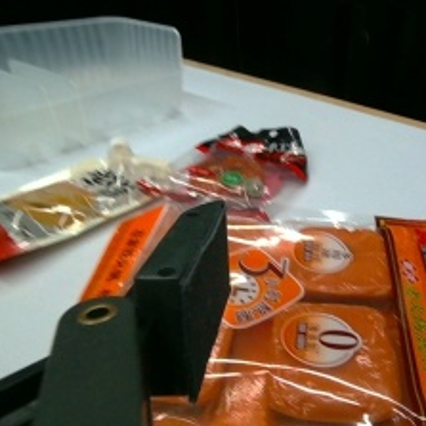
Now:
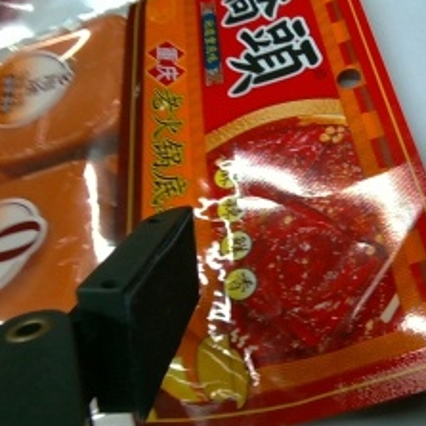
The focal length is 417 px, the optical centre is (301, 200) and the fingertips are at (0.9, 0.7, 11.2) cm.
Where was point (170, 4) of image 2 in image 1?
[404, 238]
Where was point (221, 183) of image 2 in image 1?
out of view
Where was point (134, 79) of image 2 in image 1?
[396, 274]
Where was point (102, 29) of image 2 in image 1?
[368, 237]
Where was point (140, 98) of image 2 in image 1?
[400, 286]
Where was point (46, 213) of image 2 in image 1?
[358, 331]
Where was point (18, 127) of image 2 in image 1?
[318, 272]
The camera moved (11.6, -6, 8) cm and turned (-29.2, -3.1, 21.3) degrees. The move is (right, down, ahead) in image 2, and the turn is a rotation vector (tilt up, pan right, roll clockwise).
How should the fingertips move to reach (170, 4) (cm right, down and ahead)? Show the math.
Match in image 1: (404, 238)
Lens distortion: small
Without the rotation = (404, 238) rotated by (29.2, 3.1, -21.3) degrees = (406, -34)
Shift in x = 406 - 170 = 236 px
Pixels from centre = 406 - 301 = 105 px
Depth = (focal length * move right - pixels from centre * move ahead) / shift = (417 * 11.6 - 105 * 8) / 236 = (4837.2 - 840) / 236 = 3997.2 / 236 = 16.9 cm
Right of the camera = (x - centre x) * depth / focal length = (170 - 301) * 16.9 / 417 = -5.3 cm
Down from the camera = (y - centre y) * depth / focal length = (4 - 200) * 16.9 / 417 = -7.9 cm
Offset = (right, down, depth) - fingertips = (-5.3, -7.9, 16.9) - (0.9, 0.7, 11.2) = (-6.2, -8.6, 5.7) cm
Would closing now pinch that exact spot? no
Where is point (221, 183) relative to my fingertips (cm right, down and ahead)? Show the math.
Match in image 1: out of view, so can't triangulate
Depth ~ 12.5 cm
Right of the camera = (x - centre x) * depth / focal length = (221 - 301) * 12.5 / 417 = -2.4 cm
Down from the camera = (y - centre y) * depth / focal length = (183 - 200) * 12.5 / 417 = -0.5 cm
Offset = (right, down, depth) - fingertips = (-2.4, -0.5, 12.5) - (0.9, 0.7, 11.2) = (-3.3, -1.2, 1.3) cm
Would closing now pinch that exact spot? no
